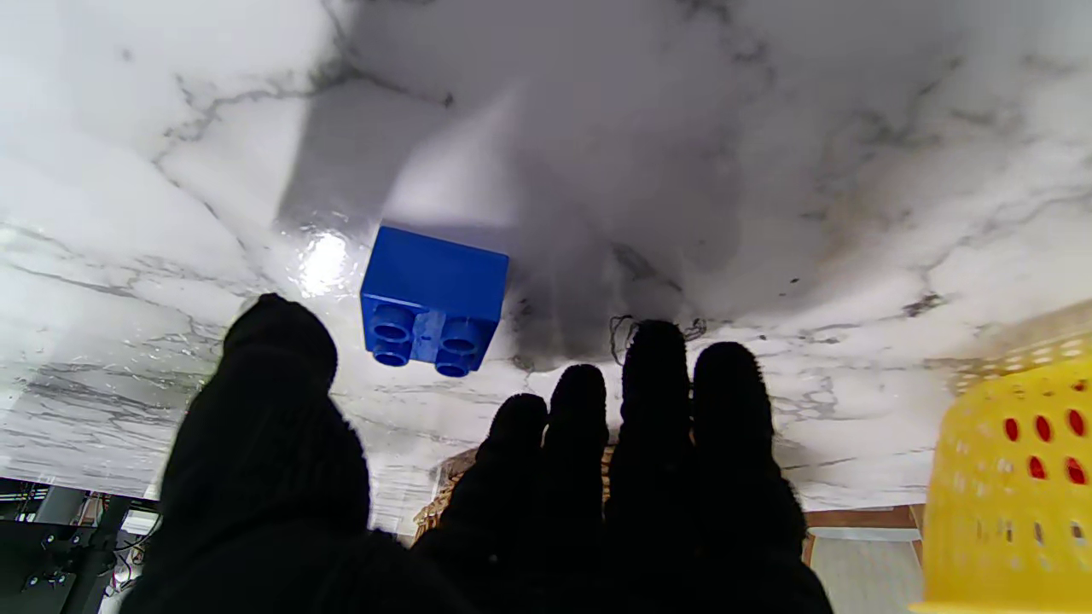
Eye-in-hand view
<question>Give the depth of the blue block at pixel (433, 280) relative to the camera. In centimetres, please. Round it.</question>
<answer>Around 11 centimetres.</answer>
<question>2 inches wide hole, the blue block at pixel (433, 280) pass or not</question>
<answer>Yes.</answer>
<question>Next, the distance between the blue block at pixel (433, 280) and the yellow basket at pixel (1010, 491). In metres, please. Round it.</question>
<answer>Around 0.16 metres.</answer>
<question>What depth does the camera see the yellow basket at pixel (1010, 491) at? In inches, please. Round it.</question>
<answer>Around 5 inches.</answer>
